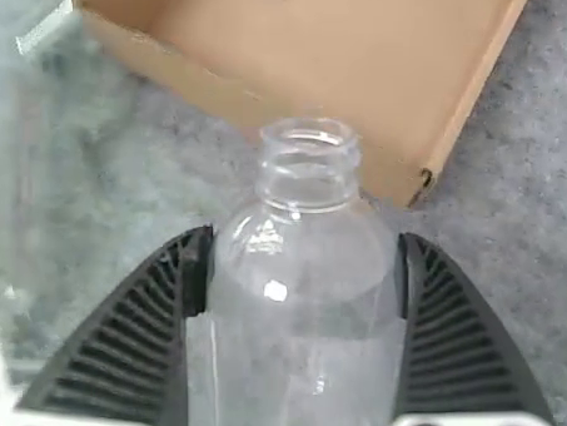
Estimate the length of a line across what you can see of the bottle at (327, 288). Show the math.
Physical span ≈ 4.1 cm
Opposite edges: (209, 288), (398, 288)
Apparent span = 398 − 209 = 189 px
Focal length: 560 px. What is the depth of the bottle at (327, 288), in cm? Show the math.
Distance = focal length × physical span ÷ apparent span = 560 × 4.1 ÷ 189 = 12.1 cm
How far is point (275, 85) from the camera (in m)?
0.263
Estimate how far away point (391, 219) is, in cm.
24.2
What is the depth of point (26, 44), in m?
0.268
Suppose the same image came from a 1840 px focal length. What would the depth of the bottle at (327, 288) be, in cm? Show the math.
Distance = focal length × physical span ÷ apparent span = 1840 × 4.1 ÷ 189 = 39.9 cm
